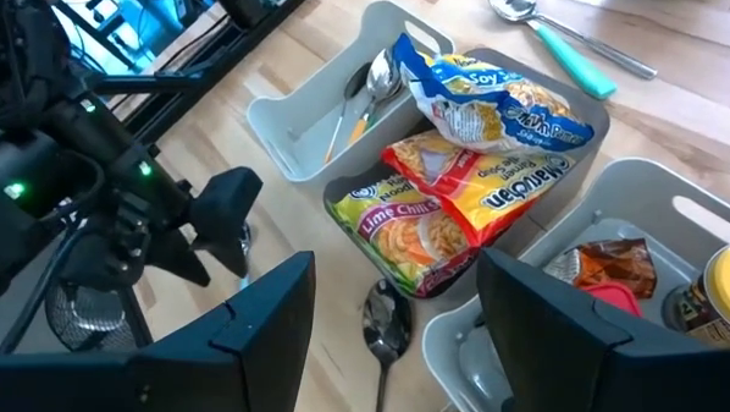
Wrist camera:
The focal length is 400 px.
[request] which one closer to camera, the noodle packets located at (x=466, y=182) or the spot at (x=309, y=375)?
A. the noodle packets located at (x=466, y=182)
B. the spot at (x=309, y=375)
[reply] A
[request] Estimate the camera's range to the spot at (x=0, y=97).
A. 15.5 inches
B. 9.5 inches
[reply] B
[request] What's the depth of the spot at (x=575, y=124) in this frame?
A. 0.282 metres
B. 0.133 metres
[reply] A
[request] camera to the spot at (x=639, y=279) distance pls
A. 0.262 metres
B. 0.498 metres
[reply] A
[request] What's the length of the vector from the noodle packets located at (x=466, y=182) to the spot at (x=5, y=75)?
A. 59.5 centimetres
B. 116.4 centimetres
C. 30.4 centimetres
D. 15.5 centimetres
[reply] C
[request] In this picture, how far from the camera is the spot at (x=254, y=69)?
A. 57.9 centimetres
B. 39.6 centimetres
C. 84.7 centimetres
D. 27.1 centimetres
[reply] A
